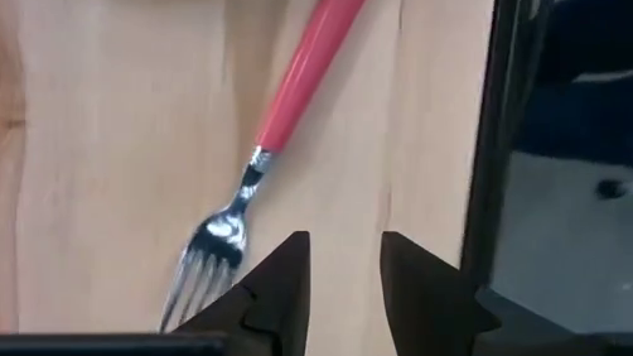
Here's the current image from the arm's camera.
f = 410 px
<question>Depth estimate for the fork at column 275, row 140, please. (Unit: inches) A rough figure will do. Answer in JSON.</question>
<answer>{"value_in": 7}</answer>
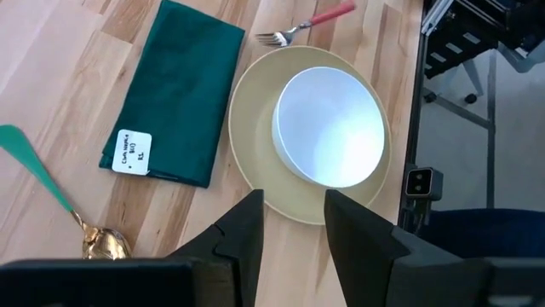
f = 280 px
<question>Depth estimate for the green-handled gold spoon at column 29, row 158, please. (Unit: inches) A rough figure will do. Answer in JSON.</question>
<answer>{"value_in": 11}</answer>
